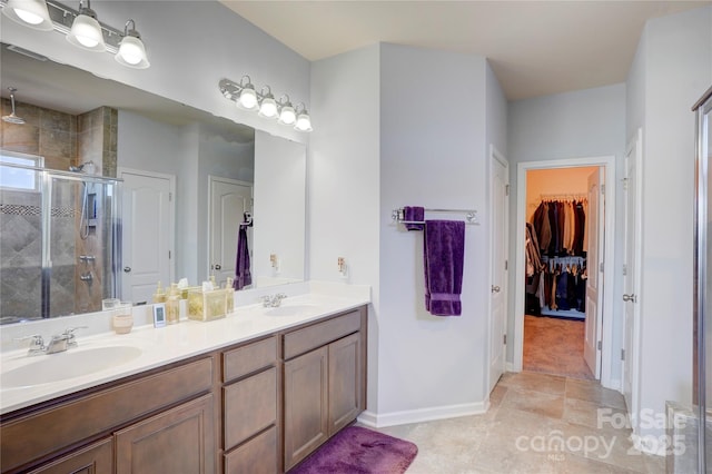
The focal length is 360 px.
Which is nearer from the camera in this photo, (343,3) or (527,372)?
(343,3)

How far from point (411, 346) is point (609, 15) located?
2517 mm

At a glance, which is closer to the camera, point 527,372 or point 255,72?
point 255,72

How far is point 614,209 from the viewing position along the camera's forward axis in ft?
10.5

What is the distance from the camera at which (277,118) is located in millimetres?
2572

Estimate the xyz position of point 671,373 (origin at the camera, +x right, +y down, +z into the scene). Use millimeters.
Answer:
(1903, 822, 2156)

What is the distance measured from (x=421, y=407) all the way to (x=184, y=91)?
262 centimetres

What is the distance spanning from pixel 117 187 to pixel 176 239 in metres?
0.40

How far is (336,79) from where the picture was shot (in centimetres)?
276

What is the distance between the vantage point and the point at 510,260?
3.66 meters

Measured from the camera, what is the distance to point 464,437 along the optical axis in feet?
7.90

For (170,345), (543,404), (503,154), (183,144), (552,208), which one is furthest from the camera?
(552,208)

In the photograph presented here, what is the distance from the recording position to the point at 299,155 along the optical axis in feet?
9.25

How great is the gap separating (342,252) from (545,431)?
1.90 meters

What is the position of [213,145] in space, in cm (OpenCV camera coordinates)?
(-89, -57, 223)

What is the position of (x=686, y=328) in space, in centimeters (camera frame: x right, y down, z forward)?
(197, 55, 212)

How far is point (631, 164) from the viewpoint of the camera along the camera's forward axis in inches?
109

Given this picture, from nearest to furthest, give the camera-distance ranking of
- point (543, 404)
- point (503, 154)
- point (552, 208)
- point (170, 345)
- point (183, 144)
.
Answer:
point (170, 345) < point (183, 144) < point (543, 404) < point (503, 154) < point (552, 208)

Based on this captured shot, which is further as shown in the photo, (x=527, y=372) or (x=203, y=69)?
(x=527, y=372)

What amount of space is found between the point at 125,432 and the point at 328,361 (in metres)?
1.18

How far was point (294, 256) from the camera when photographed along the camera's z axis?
2.76m

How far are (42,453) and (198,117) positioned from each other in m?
1.71

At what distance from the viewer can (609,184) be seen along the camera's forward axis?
3.25 m
